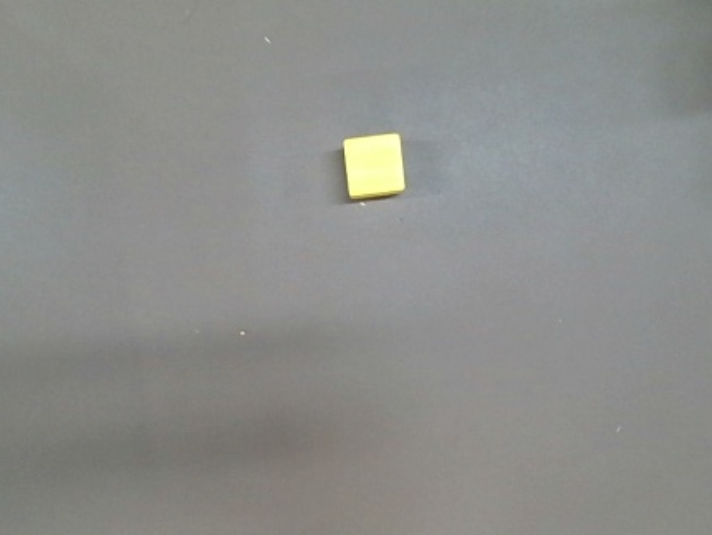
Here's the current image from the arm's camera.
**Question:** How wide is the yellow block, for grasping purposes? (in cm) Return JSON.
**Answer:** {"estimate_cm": 4.9}

